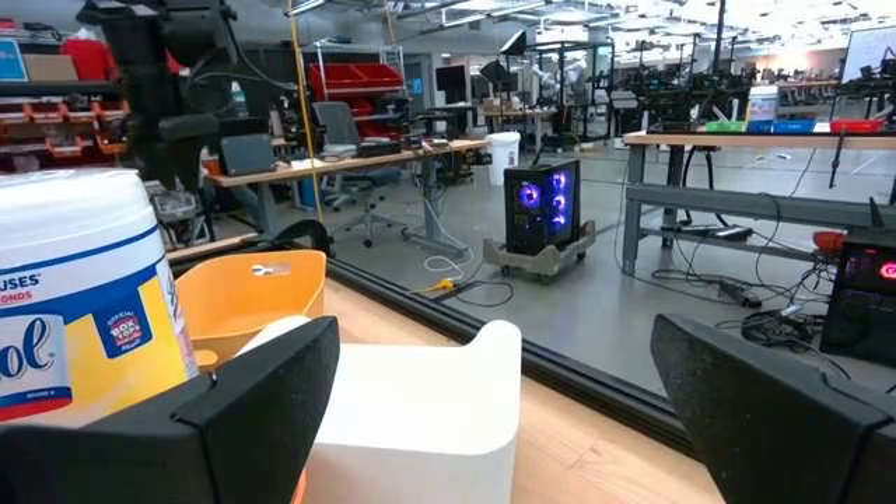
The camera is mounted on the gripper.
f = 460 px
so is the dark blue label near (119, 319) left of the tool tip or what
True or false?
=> True
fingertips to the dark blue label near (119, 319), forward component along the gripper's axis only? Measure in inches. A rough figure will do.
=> 2
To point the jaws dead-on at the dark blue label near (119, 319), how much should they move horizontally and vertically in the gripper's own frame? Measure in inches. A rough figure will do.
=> 5 left / 1 down
